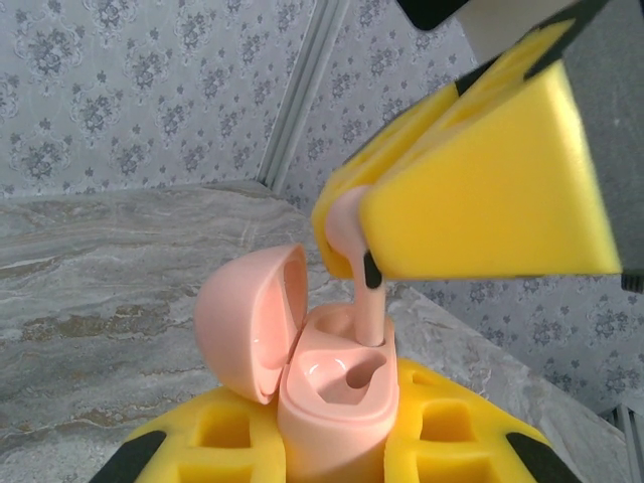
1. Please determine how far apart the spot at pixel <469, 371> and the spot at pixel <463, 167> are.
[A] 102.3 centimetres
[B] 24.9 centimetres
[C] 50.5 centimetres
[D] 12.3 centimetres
[C]
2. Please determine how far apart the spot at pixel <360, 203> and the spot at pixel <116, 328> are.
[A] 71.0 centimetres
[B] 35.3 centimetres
[B]
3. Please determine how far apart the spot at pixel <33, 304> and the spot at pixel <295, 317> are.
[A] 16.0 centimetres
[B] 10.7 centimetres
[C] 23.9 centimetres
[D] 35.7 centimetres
[D]
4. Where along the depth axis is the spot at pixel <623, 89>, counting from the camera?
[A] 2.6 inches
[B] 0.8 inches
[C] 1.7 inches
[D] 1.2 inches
[A]
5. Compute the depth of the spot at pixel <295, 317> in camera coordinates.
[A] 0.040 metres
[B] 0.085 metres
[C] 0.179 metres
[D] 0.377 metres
[B]
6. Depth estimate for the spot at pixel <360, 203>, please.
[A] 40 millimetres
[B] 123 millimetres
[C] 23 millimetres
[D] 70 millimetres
[D]
